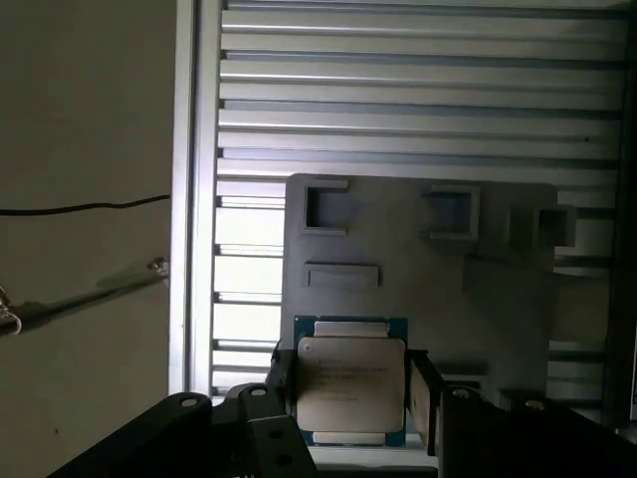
**If I'm looking through this camera, how far away is the cpu at pixel column 350, row 383? Use centimetres.**
Approximately 15.4 centimetres.

**Please give distance of the cpu at pixel column 350, row 383 from the surface at column 343, row 120. Use centimetres.**
Approximately 22.5 centimetres.

**Estimate depth: the surface at column 538, row 110. Use centimetres.**
Approximately 31.4 centimetres.

**Checking: how far is the surface at column 595, row 377 from my camera right now? Use centimetres.**
Approximately 32.2 centimetres.

